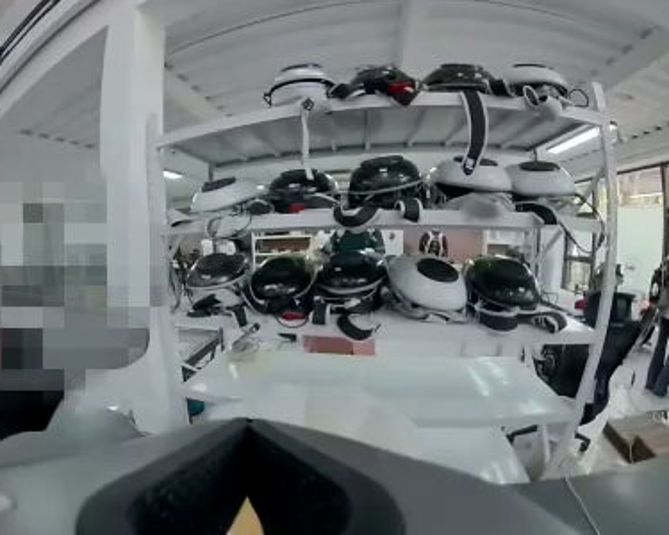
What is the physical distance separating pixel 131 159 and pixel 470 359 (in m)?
2.06

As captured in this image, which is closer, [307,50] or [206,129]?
[206,129]

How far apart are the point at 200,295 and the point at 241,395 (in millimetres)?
521

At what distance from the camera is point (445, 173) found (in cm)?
105.0

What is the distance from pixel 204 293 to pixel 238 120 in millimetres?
739

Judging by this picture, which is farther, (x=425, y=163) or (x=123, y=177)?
(x=425, y=163)

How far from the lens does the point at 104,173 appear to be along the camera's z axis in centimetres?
93.2

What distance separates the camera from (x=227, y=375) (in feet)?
4.30

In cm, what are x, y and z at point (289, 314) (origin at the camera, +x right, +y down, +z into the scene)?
(-17.0, 18.5, 103.9)

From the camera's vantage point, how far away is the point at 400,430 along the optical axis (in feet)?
2.68

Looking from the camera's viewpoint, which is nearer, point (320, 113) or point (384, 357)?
point (320, 113)

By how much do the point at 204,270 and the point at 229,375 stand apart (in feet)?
2.02

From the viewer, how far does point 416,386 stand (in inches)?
50.14

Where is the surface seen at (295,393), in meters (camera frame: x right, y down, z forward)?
(-0.132, 0.479, 0.961)

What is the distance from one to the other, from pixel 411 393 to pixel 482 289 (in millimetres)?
552

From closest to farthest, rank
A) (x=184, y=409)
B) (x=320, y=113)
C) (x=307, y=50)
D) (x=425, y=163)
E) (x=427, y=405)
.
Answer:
1. (x=320, y=113)
2. (x=427, y=405)
3. (x=184, y=409)
4. (x=425, y=163)
5. (x=307, y=50)

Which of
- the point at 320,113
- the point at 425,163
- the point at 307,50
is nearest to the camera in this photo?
the point at 320,113

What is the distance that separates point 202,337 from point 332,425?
4.188 ft

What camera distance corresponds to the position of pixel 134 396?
105.4cm

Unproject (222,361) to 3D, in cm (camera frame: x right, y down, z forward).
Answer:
(-66.5, 57.7, 147.7)

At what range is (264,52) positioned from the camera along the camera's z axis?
1.79 meters

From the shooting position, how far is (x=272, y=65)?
6.437ft

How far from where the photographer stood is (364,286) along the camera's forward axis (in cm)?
114.7
